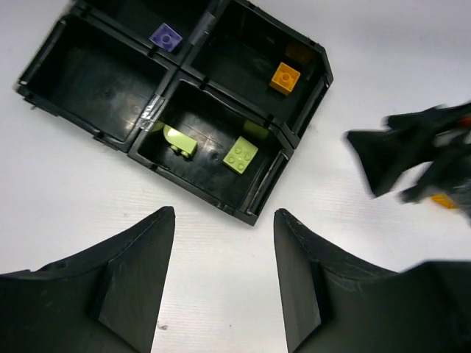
<question>Is pulling the studded purple brick at (167, 35) to the left in the photo a way to move it away from the square orange brick at (285, 77)?</question>
<answer>yes</answer>
<question>If you average the pixel positions of the studded purple brick at (167, 35) and the square orange brick at (285, 77), is the result to the left or right of the studded purple brick at (167, 35)?</question>
<answer>right</answer>
